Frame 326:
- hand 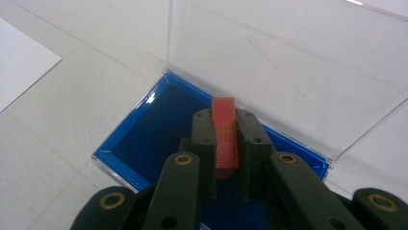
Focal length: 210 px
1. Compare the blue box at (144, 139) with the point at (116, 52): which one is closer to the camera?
The blue box at (144, 139)
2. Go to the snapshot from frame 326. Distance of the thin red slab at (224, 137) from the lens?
93 mm
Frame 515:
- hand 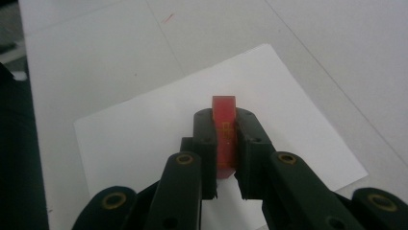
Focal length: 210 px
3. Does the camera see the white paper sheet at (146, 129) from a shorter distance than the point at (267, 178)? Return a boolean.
False
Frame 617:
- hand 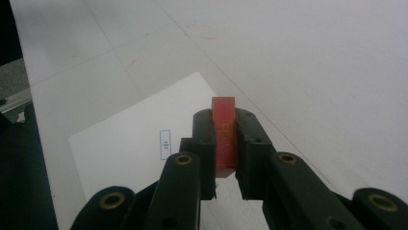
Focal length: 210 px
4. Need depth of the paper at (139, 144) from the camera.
197 mm
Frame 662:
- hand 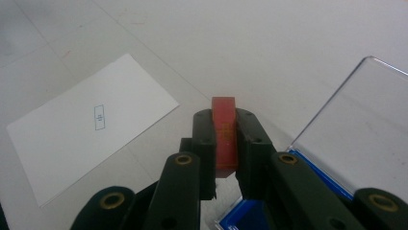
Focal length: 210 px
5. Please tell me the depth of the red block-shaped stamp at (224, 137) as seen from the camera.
92 mm
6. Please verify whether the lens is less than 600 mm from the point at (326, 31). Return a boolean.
True
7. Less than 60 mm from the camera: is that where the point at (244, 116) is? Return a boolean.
False
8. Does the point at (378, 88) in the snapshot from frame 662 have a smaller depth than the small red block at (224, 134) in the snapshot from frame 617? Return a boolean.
False
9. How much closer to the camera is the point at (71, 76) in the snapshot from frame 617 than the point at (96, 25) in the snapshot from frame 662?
47 mm
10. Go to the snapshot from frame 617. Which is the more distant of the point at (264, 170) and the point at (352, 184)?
The point at (352, 184)
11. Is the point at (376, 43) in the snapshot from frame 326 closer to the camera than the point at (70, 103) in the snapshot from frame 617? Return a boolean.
True
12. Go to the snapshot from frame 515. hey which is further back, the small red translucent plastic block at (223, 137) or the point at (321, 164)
The point at (321, 164)
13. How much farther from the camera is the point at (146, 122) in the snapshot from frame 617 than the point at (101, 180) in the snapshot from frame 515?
84 mm
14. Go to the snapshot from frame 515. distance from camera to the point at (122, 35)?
170 mm
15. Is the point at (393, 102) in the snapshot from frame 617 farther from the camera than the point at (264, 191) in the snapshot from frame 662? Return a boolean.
True
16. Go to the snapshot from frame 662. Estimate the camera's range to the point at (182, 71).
240 mm
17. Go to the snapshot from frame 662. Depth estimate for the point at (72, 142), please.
202 mm
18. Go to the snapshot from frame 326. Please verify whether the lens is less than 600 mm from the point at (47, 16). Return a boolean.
True
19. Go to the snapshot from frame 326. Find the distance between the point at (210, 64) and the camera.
188 mm
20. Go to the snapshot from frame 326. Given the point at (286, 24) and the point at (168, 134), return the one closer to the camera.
The point at (168, 134)
